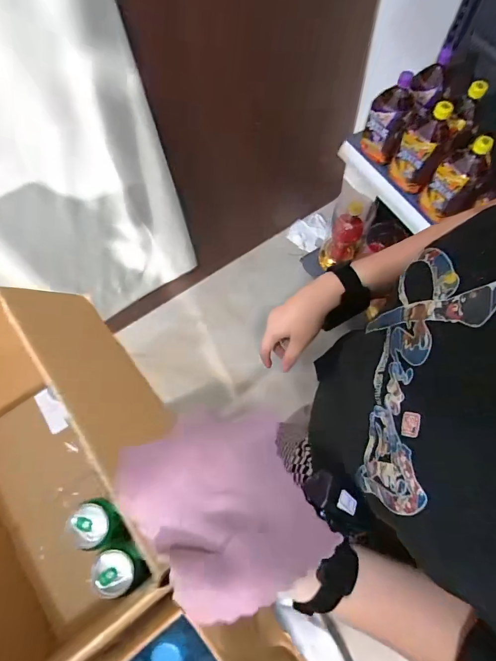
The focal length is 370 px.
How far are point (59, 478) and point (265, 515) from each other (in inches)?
18.17

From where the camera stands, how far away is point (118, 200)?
1022 millimetres

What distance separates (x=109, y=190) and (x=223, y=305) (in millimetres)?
686

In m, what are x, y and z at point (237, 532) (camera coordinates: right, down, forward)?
(-0.008, 0.161, 0.295)

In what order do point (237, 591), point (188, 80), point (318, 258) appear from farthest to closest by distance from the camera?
point (318, 258) → point (188, 80) → point (237, 591)

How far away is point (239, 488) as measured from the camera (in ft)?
1.031

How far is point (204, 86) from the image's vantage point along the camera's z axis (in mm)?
1126

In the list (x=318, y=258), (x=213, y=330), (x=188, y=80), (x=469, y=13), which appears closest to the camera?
(x=469, y=13)

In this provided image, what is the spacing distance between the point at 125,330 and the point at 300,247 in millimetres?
787

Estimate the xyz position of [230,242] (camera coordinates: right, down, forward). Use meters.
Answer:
(-0.072, -0.370, 1.565)

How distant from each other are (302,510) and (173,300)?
48.04 inches

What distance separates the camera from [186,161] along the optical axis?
4.590 feet

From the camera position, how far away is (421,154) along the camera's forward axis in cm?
78.0

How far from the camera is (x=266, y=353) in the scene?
504 mm

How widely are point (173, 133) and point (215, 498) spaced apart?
49.90 inches

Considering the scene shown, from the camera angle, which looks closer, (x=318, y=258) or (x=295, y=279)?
(x=318, y=258)

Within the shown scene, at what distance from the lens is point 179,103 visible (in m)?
1.155

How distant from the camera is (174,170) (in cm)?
138.7

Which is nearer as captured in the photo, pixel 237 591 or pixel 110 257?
pixel 237 591

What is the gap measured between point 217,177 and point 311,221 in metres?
0.426

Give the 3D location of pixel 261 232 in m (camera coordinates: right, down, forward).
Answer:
(0.059, -0.425, 1.602)

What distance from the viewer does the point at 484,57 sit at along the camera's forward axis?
761mm

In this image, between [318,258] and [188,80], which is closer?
[188,80]
